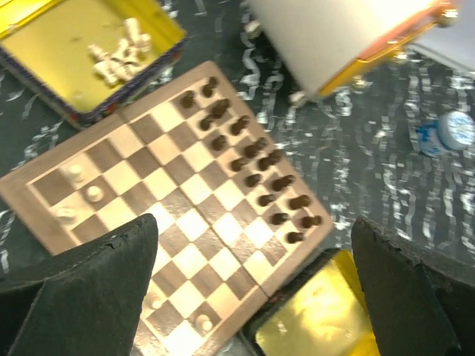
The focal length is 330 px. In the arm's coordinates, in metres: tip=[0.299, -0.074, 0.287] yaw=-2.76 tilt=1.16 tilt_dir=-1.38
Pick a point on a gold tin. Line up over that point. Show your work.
Gold tin: at (35, 41)
Where the gripper would land: (168, 246)
Gap right in the picture ≈ -0.165 m
Gap up in the picture ≈ 0.232 m
Picture right, in the arm's axes = (cos(yaw), sin(yaw)) = (cos(-2.76), sin(-2.76)) = (-0.928, -0.372)
Picture up, in the arm's axes = (-sin(yaw), cos(yaw)) = (0.372, -0.928)
Move = gap right × picture right + gap up × picture up = -0.165 × (-0.928, -0.372) + 0.232 × (0.372, -0.928) = (0.239, -0.154) m
Goal = tip + move = (0.299, -0.074) + (0.239, -0.154) = (0.538, -0.228) m
Distance to move = √(0.239² + (-0.154)²) = 0.284 m
Lined up to begin with (within 0.02 m)? 0.284 ≥ 0.02, so no
